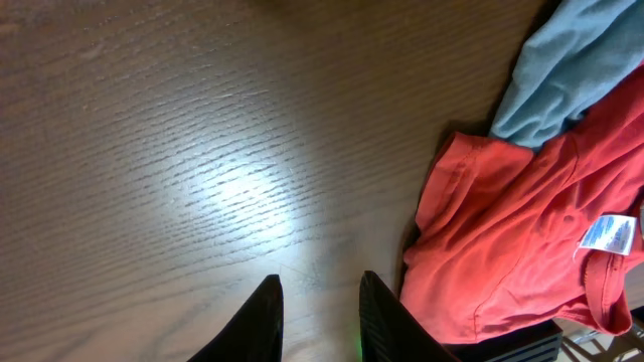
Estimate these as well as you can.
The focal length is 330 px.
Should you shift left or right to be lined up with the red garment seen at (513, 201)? right
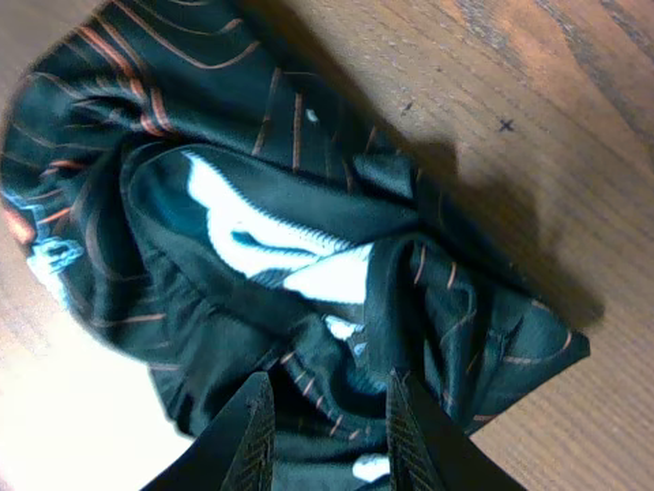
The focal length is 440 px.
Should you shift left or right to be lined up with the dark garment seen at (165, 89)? left
